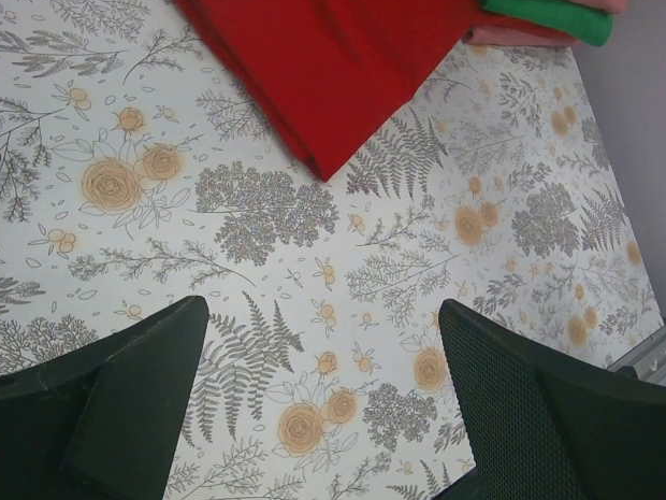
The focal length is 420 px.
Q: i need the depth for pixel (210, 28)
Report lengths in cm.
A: Maybe 35.8 cm.
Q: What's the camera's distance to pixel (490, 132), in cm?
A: About 54.0 cm from the camera.
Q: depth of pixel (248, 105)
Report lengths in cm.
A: About 37.3 cm from the camera.
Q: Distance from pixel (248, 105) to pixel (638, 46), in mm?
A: The distance is about 635 mm.
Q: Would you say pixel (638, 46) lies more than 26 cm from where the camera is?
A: yes
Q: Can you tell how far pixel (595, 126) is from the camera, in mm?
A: I'd estimate 685 mm.
